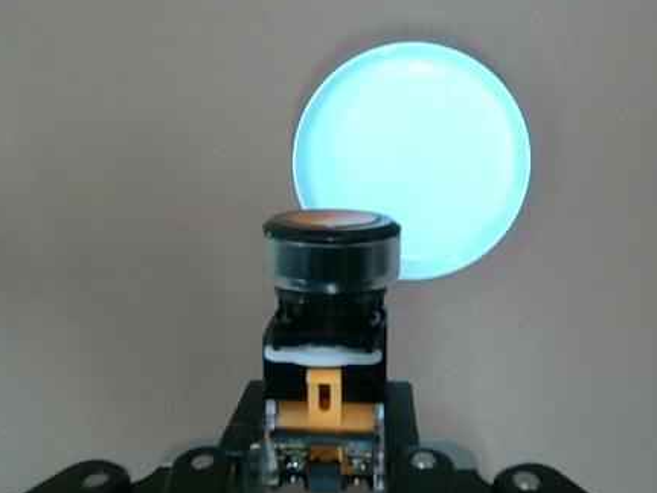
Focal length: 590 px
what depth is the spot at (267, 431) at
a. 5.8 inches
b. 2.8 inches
a
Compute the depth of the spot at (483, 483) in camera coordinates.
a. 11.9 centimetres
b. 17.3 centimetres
a
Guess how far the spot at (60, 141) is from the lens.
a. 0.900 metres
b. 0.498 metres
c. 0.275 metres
b
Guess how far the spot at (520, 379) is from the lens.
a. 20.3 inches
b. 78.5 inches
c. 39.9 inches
a
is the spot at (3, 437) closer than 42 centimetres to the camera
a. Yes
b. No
b
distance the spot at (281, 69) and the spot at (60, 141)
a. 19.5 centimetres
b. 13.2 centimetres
a
